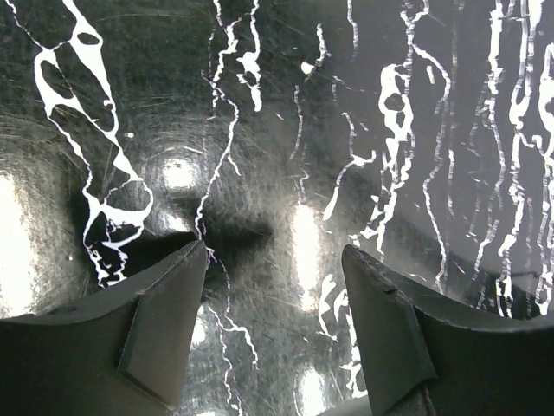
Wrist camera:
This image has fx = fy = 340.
Tell me the distance between the surface at column 54, row 43 and the surface at column 238, row 217. I need it in cm. A rough figure will do. Format: JSON
=> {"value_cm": 10}
Which is the closer of the two, the surface at column 92, row 204 or the surface at column 416, row 66? Format: JSON
=> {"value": "surface at column 92, row 204"}
The surface at column 58, row 205 — depth? I need it in cm. A rough figure will do. Format: JSON
=> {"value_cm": 13}
Kindly provide the distance between the surface at column 416, row 66 and the surface at column 240, row 14. I need it in cm. A rough figure will do. Format: JSON
=> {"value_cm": 11}
What's the distance from my viewpoint to the surface at column 238, row 217? I need it in cm. A rough figure will do. Format: JSON
=> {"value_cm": 16}
Which one is closer up, the surface at column 519, row 113 or the surface at column 54, row 43? Format: JSON
=> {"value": "surface at column 54, row 43"}
